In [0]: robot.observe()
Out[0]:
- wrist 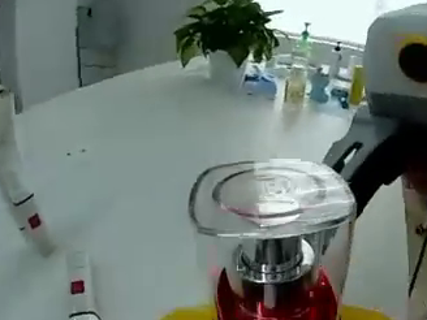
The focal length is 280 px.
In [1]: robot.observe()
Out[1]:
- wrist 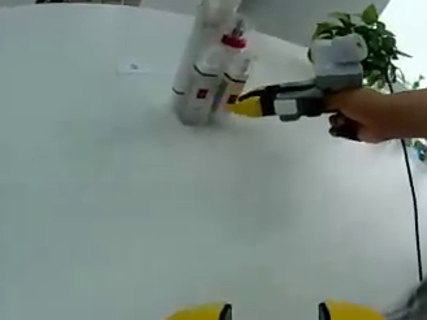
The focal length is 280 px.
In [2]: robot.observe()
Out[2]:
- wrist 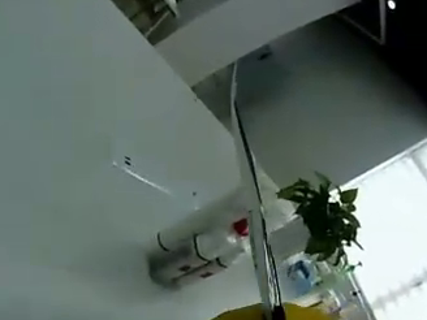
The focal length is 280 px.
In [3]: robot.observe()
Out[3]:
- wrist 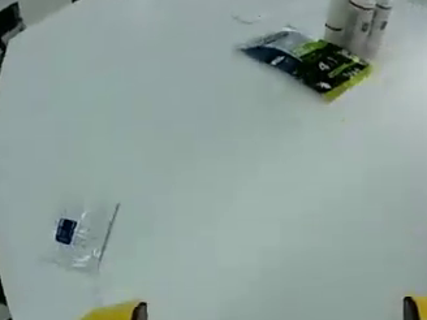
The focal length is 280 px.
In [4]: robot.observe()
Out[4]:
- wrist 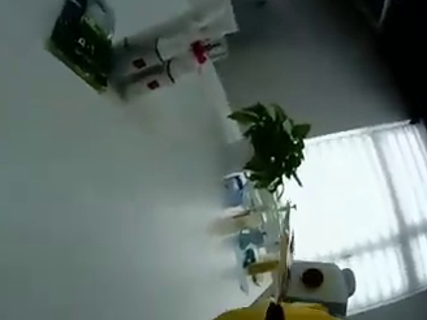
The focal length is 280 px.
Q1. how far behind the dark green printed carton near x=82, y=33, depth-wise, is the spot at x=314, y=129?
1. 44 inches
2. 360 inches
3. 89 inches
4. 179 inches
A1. 3

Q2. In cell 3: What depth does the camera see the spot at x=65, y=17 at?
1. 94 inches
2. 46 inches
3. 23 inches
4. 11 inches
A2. 3

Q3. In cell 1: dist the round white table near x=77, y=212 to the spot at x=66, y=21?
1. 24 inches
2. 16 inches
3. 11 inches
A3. 1

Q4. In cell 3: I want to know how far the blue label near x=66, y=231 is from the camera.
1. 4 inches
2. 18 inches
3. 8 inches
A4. 3

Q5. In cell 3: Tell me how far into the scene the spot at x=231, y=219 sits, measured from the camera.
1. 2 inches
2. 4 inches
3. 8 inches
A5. 3

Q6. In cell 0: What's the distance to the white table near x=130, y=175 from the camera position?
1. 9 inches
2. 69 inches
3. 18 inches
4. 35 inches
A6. 3

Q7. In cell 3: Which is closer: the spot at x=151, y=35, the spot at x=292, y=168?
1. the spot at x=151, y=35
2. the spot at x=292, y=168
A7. 2

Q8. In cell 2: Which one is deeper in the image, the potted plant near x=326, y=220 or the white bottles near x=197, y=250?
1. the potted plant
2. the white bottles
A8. 1

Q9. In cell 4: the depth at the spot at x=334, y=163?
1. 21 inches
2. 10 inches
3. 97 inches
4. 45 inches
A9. 3

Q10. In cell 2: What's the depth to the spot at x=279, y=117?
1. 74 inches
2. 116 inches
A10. 2

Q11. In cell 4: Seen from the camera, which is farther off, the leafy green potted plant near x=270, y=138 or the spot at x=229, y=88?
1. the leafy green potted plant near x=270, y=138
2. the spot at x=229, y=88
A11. 2

